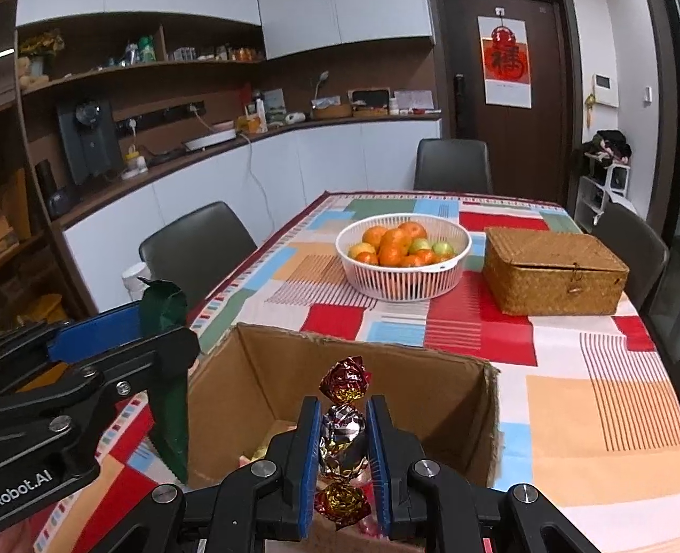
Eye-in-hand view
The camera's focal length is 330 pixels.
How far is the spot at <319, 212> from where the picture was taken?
Maybe 104.6 centimeters.
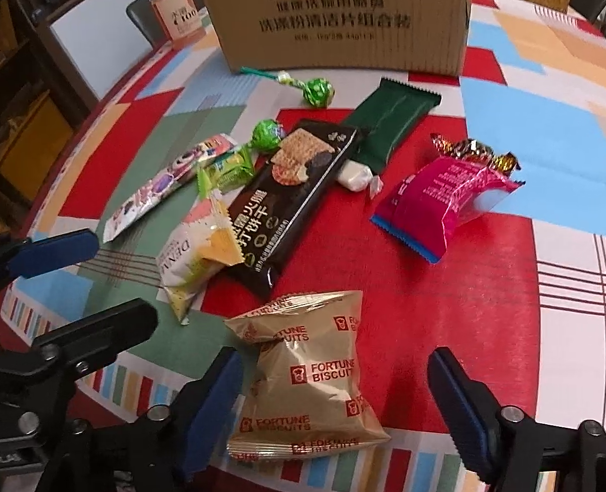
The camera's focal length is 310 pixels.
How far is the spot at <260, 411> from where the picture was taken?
Maybe 10.3 centimeters.
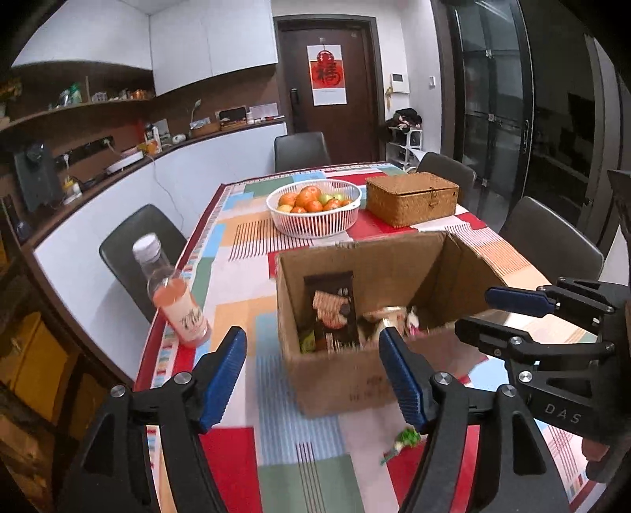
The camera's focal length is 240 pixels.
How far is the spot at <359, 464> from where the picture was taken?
Maybe 20.5 centimeters.
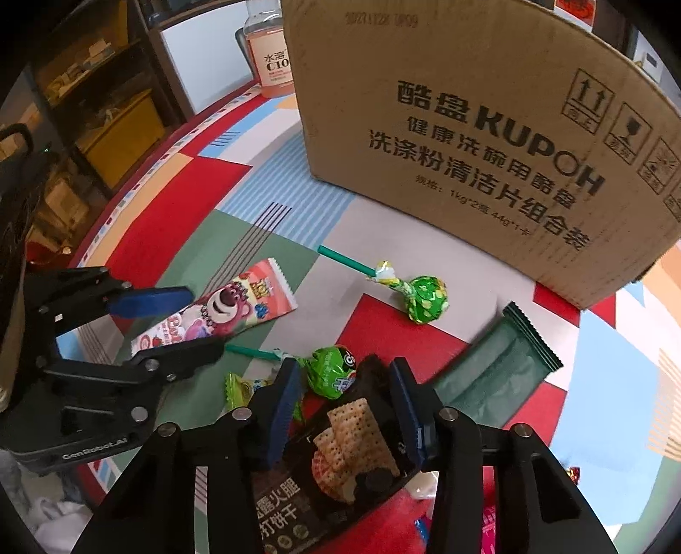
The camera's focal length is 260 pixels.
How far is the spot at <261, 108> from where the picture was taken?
Maybe 27.1 centimeters.
